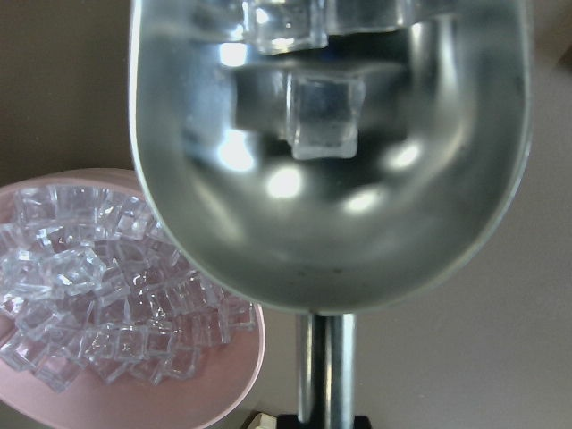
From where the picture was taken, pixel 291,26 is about 9.5 centimeters away.
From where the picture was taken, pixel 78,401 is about 30.0 centimeters away.
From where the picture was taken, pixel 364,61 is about 10.3 centimeters away.
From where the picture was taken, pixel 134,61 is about 9.3 centimeters away.
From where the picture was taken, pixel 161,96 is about 10.0 centimeters away.
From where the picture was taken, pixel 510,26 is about 10.4 centimeters away.
